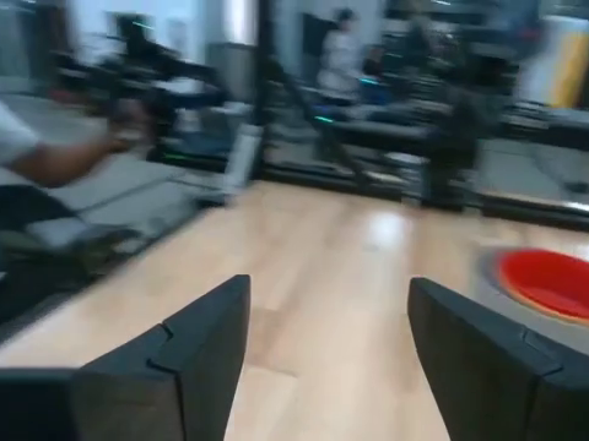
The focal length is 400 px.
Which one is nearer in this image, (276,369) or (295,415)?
(295,415)

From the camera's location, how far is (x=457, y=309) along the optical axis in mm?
82

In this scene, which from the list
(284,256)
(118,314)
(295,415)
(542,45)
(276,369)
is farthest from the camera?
(542,45)

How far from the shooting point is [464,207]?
2.350ft

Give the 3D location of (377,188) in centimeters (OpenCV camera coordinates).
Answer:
(16.0, -6.3, 76.4)

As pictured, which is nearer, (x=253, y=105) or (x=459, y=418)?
(x=459, y=418)

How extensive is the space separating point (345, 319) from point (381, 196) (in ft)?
1.321

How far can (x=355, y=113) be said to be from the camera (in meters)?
1.255

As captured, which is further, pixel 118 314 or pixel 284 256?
pixel 284 256

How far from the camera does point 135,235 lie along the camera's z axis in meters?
0.503

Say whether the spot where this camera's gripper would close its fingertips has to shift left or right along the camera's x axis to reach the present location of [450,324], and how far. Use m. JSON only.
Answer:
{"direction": "right", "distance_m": 0.020}

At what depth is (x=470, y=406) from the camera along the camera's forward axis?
75 millimetres

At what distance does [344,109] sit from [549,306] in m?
1.023

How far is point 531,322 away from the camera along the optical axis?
1.115ft

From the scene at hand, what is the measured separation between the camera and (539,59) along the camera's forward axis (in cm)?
92.4

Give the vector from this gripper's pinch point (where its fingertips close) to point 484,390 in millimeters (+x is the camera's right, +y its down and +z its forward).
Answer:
(22, 12, -38)

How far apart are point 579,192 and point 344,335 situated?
110.8cm

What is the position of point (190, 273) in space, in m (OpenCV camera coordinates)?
(-0.121, 0.063, 0.467)

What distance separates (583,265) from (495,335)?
16.56 inches

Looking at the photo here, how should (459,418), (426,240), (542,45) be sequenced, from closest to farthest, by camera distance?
1. (459,418)
2. (426,240)
3. (542,45)

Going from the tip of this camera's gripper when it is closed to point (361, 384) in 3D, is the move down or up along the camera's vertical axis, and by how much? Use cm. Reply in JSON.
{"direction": "down", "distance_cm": 11.8}

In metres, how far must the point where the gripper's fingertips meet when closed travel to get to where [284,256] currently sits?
0.414

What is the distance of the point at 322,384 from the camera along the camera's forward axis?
12.84 inches

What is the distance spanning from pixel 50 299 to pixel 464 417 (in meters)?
0.428

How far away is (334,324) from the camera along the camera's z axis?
399 millimetres

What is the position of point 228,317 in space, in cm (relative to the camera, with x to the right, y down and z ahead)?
(-1.4, 2.0, 8.2)
